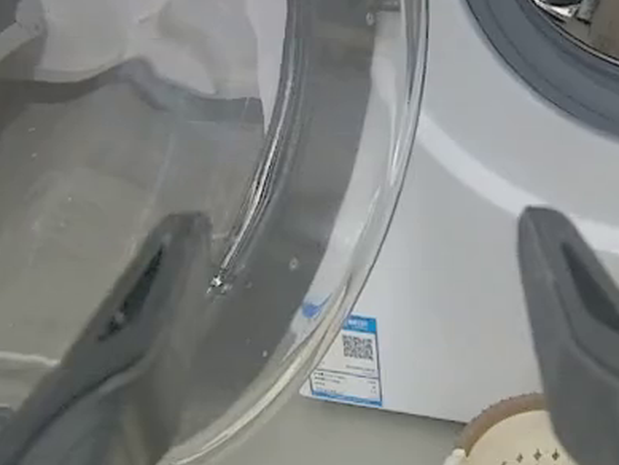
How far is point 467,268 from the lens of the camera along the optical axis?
23.15 inches

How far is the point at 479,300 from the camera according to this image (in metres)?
0.602

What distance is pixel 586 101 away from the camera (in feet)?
1.637

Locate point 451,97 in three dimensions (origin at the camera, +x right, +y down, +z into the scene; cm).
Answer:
(9.7, -9.2, 52.7)

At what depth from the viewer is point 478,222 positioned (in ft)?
1.835

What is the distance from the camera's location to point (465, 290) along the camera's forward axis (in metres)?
0.603

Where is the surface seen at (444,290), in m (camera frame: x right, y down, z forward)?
(0.106, 0.046, 0.610)

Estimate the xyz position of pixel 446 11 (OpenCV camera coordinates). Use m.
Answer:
(0.088, -0.142, 0.489)

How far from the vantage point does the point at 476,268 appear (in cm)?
58.5

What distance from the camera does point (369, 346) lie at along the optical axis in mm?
674

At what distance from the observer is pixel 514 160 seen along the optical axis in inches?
21.25

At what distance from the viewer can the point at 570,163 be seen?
0.527m
